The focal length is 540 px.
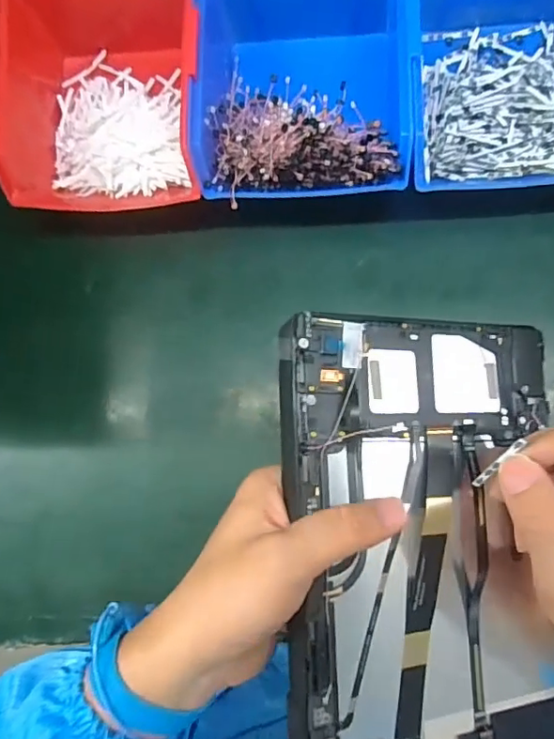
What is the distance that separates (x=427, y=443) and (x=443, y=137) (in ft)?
0.654

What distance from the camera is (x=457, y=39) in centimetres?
35.5

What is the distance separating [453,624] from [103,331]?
0.900ft

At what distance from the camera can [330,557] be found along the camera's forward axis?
0.718 feet

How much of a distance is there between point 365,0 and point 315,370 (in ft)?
0.784

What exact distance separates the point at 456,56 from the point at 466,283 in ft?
0.492

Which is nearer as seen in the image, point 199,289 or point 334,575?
point 334,575

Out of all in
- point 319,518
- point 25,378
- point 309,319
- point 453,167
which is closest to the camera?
point 319,518

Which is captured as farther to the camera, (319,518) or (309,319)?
(309,319)

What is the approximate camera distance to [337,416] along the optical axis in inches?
9.88

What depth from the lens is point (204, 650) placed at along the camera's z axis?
0.739ft

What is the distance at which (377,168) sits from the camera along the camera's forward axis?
0.303m

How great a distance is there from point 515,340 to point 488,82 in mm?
175

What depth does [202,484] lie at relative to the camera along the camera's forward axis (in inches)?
13.58

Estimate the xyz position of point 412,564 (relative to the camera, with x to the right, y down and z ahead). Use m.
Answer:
(0.065, 0.094, 0.248)

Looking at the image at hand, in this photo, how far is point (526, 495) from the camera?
218mm

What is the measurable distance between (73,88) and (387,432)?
12.53 inches

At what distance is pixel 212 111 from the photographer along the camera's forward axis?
32.8 centimetres

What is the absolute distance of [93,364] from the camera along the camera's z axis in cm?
36.2

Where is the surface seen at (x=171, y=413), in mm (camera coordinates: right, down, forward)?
(-67, 29, 351)

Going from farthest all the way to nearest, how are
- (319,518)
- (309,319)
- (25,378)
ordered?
(25,378), (309,319), (319,518)

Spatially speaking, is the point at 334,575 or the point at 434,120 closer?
the point at 334,575

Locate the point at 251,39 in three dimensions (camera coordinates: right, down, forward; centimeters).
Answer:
(-1.6, -21.7, 36.8)
